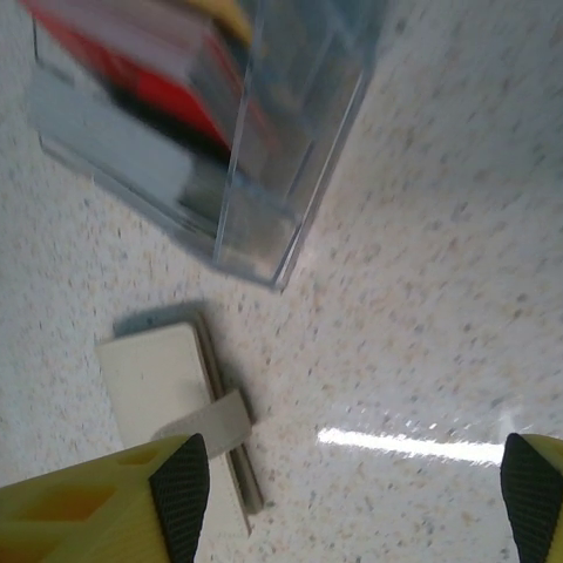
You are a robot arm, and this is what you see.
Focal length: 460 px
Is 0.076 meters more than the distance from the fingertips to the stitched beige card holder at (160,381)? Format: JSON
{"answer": false}
